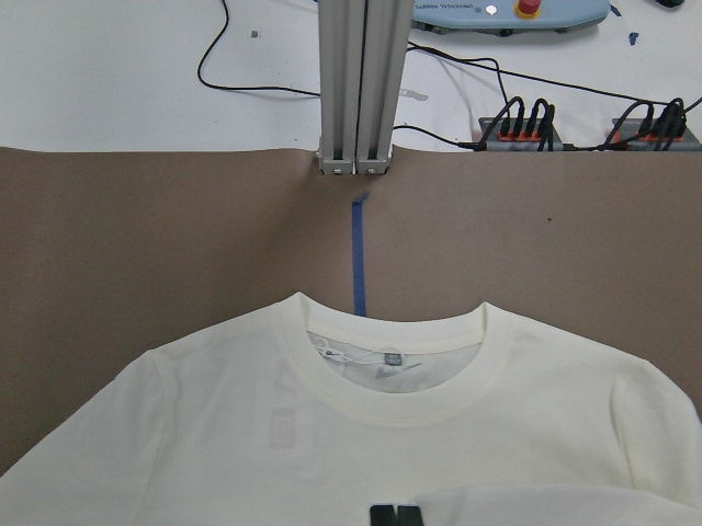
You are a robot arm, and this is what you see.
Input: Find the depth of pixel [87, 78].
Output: 66.8 cm
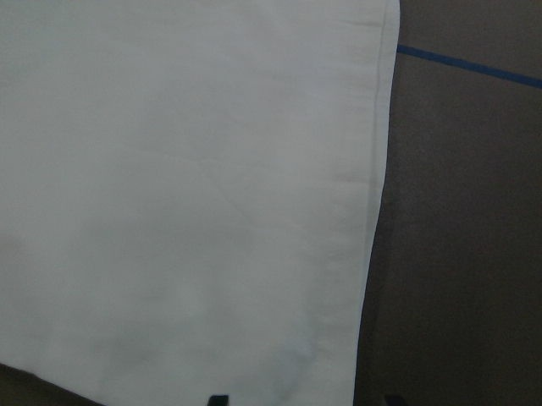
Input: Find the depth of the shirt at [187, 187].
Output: 24.9 cm
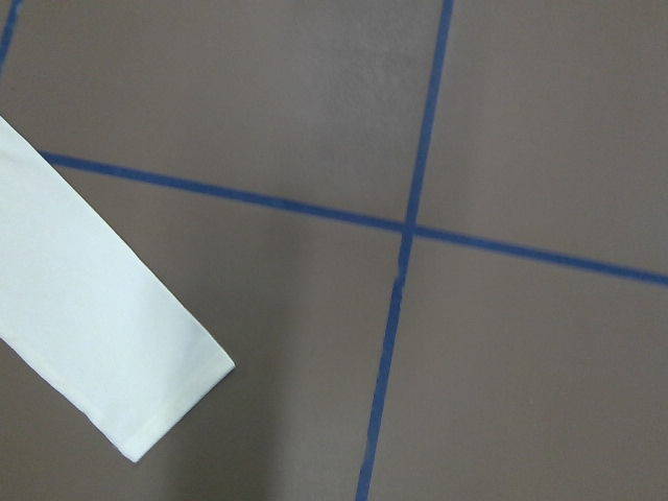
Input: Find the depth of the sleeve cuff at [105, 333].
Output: 41.5 cm
